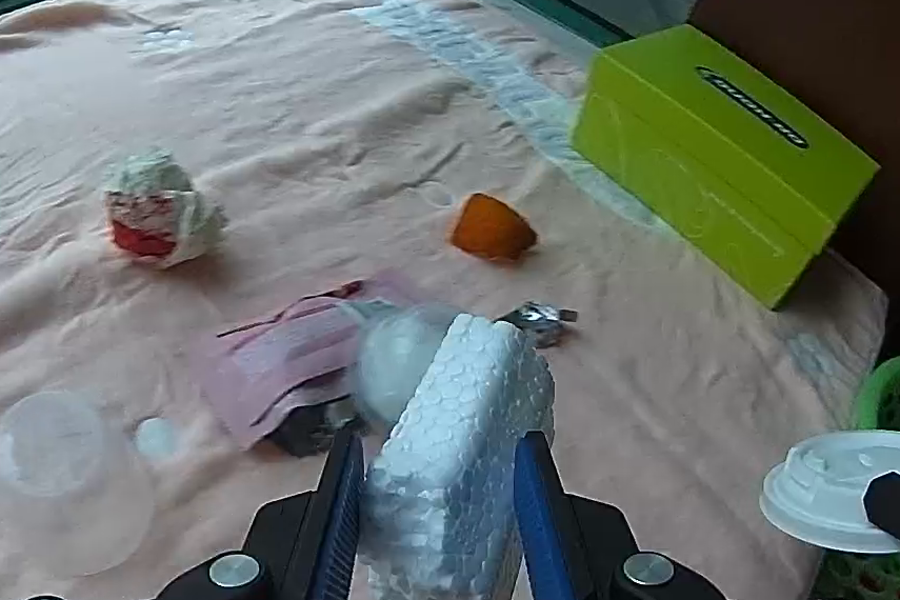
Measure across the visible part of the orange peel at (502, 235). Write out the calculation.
Actual size ~ 4.9 cm
Endpoints: (456, 214), (531, 249)
Size in the image = sqrt((531 - 456)**2 + (249 - 214)**2) = 83 px
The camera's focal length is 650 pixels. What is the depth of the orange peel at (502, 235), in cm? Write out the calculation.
Distance = focal length * actual size / size in the image = 650 * 4.9 / 83 = 38.4 cm
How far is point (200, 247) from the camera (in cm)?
30.6
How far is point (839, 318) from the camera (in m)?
0.428
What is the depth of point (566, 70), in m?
0.601
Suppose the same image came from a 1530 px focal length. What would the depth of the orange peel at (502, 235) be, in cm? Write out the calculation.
Distance = focal length * actual size / size in the image = 1530 * 4.9 / 83 = 90.3 cm
